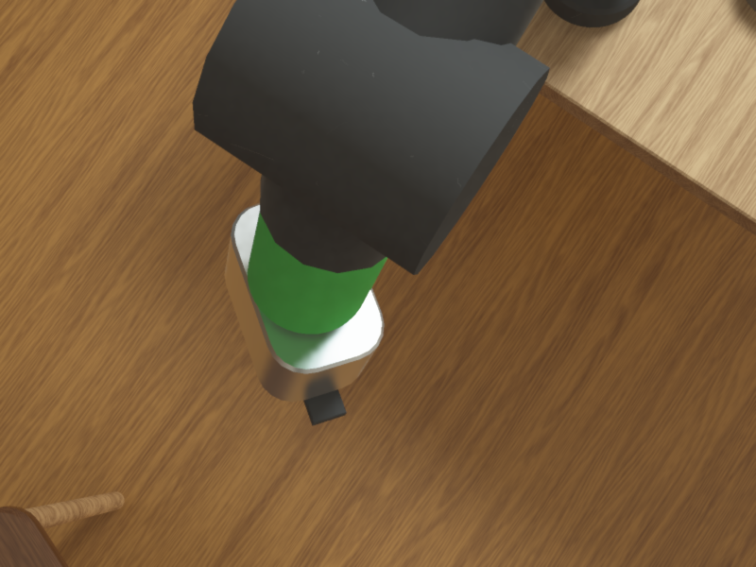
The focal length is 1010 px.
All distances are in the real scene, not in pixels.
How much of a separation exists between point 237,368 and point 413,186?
1366mm

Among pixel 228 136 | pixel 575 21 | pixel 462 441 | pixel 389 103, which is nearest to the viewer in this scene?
pixel 389 103

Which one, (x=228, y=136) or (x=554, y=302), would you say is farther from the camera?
(x=554, y=302)

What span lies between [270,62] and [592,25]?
69.1 cm

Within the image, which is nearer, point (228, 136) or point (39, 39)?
point (228, 136)

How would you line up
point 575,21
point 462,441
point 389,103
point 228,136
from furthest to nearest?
1. point 462,441
2. point 575,21
3. point 228,136
4. point 389,103

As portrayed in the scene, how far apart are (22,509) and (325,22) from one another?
3.297 ft

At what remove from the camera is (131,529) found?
1579 mm

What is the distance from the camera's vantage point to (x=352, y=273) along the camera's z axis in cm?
38.0

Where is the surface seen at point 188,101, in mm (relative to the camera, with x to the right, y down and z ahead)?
(-316, -303, 1686)

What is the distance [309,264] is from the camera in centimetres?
36.8

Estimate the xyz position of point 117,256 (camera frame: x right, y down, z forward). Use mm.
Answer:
(-423, -44, 1645)

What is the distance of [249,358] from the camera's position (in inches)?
63.79

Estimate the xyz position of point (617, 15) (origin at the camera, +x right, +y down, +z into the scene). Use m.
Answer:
(0.213, -0.239, 0.901)

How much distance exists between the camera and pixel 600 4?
89.0 cm

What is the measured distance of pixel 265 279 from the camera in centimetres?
41.2

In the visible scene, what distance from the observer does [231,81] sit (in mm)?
290

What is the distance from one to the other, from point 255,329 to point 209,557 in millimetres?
1206

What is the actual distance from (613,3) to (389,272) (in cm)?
80.9

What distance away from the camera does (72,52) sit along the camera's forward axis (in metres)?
1.699

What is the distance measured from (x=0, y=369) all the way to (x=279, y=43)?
146.7 cm

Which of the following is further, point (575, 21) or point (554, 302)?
point (554, 302)

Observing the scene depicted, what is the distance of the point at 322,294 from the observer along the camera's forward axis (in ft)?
1.302
